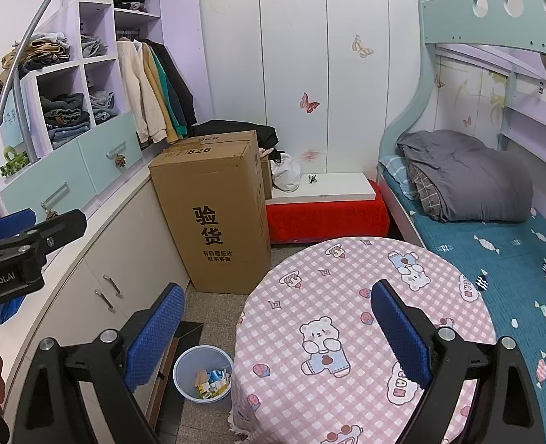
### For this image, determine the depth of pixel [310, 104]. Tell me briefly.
That's 143.7 centimetres.

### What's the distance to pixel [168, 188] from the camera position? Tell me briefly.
101.4 centimetres from the camera.

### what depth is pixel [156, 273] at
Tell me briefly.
105.9 centimetres or so.

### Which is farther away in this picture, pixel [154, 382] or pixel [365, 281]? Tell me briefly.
Pixel [154, 382] is deeper.

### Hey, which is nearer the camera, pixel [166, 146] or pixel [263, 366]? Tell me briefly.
Pixel [263, 366] is the nearer one.

